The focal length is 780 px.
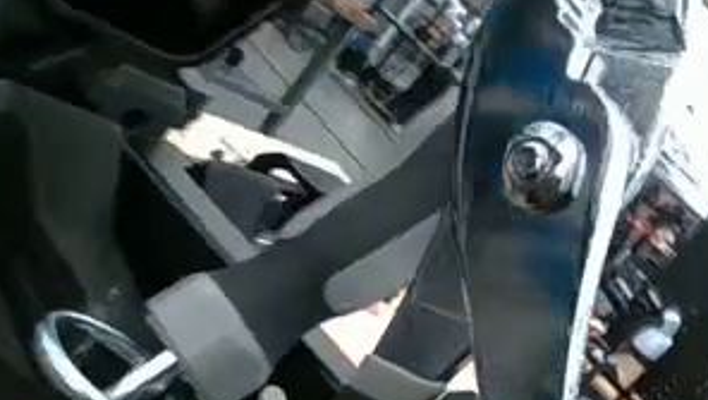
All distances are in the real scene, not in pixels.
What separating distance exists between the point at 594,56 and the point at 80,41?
0.456ft

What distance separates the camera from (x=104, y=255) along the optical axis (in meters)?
0.18

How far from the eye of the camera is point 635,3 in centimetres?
9.1

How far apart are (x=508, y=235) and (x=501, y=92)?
1.7 centimetres

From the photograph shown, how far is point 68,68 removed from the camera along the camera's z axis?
19.5cm

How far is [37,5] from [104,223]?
1.98 inches

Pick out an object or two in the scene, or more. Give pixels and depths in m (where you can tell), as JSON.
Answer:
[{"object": "black-and-silver pliers", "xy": [536, 161], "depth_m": 0.089}, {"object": "grey screwdriver", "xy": [269, 288]}]

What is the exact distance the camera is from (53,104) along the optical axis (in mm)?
190

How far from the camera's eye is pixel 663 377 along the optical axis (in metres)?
2.33

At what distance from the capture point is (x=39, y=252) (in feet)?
0.58

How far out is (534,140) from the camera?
0.09m

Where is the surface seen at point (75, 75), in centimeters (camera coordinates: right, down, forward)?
(-6.5, -2.9, 19.6)

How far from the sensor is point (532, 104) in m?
0.09

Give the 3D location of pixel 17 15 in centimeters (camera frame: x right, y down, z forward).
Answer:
(-7.5, -4.1, 19.0)

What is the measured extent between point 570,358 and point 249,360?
7.2cm
